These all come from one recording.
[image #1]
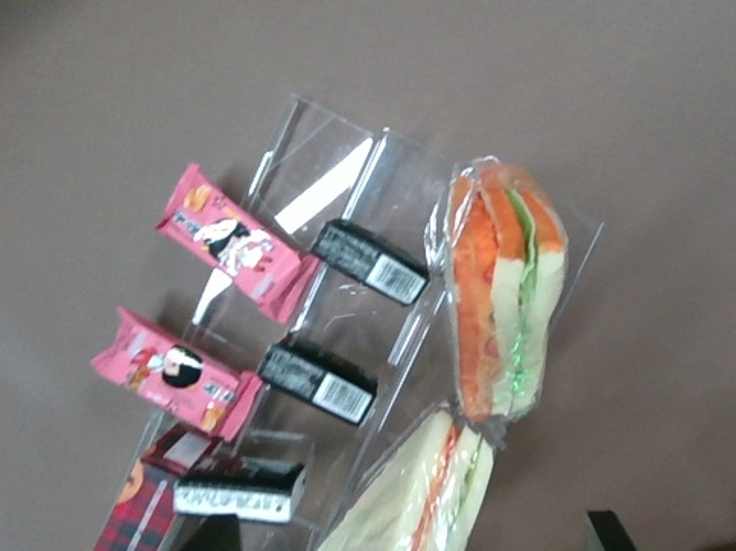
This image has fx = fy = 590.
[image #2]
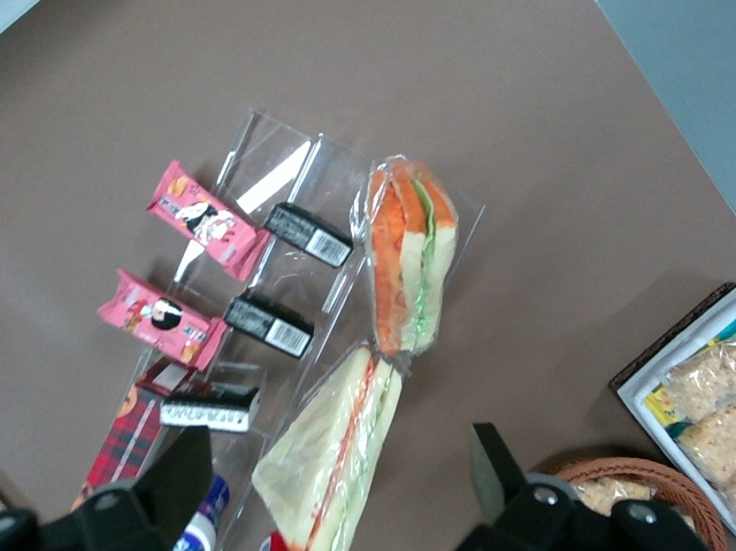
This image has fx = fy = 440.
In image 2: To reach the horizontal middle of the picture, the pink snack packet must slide right.
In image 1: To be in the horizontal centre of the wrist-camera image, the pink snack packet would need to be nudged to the right.
